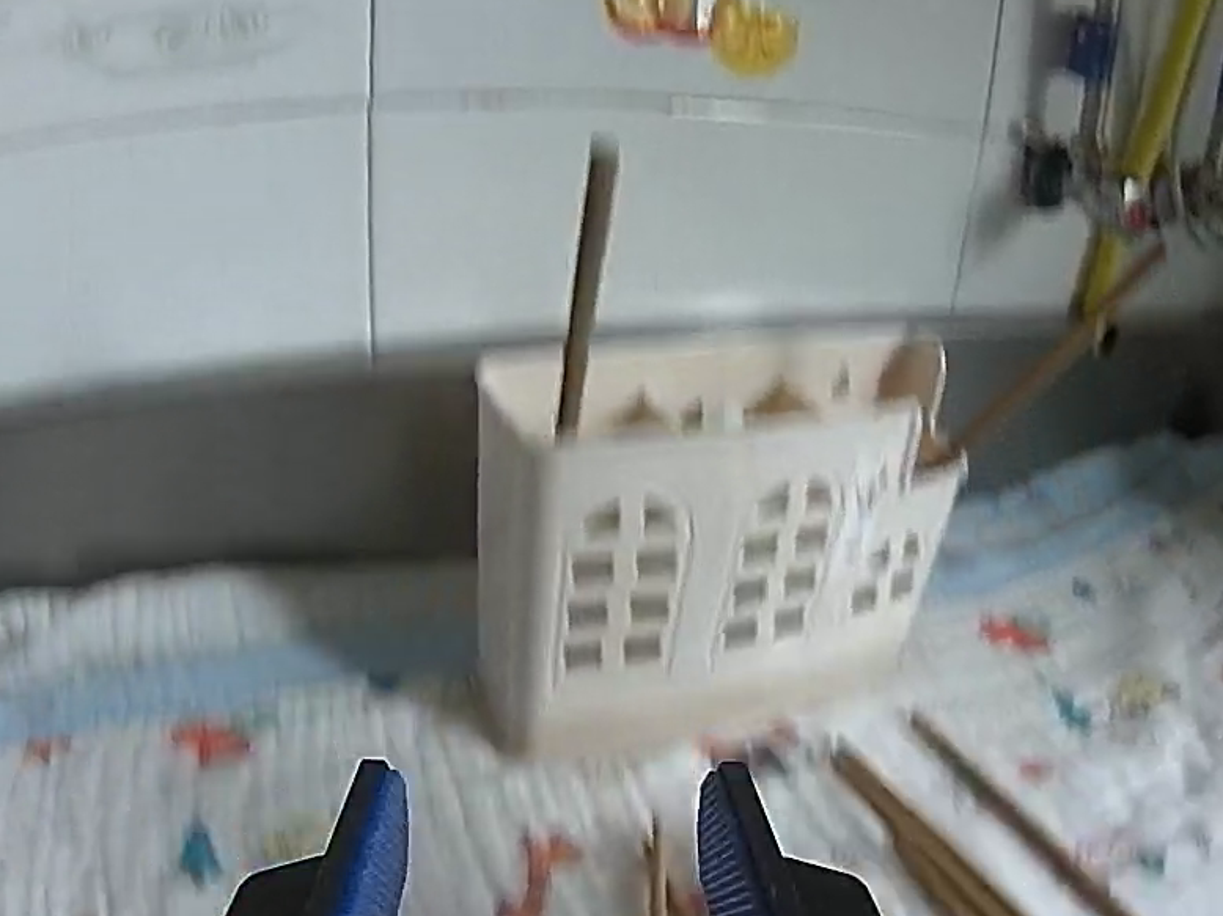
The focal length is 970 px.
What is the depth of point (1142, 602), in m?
0.473
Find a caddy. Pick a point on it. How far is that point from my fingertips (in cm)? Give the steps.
Where the fingertips would meet: at (550, 795), depth ≈ 13.1 cm
Caddy: at (700, 566), depth ≈ 33.0 cm
Ahead = object depth − fingertip depth = 33.0 − 13.1 = 19.9 cm
Right of the fingertips ≈ 5.1 cm
Down from the fingertips ≈ -2.7 cm
Straight-line distance = √(ahead² + right² + down²) = √(19.9² + 5.1² + (-2.7)²) = 20.7 cm
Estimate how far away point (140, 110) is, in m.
0.328
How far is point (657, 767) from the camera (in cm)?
36.7
